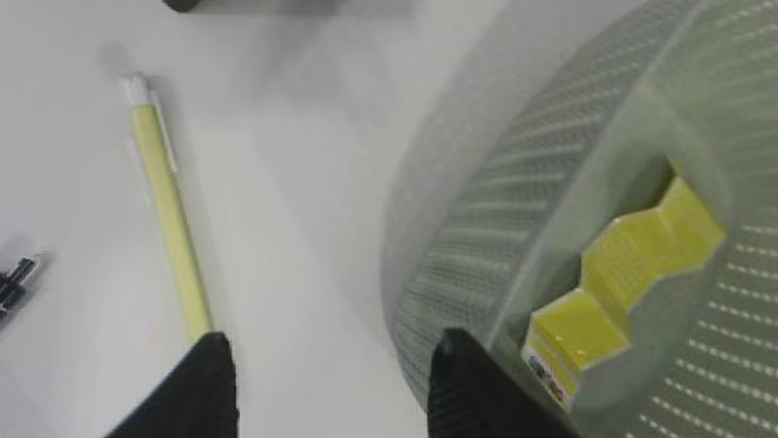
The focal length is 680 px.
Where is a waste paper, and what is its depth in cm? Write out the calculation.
Location: (619, 283)
Endpoints: (546, 388), (700, 197)
Apparent span = sqrt((700 - 546)^2 + (388 - 197)^2) = 245 px
True span: about 11.0 cm
Depth = focal length * true span / apparent span = 680 * 11.0 / 245 = 30.5 cm
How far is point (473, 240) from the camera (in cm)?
23.3
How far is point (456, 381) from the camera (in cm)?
9.8
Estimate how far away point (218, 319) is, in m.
0.26
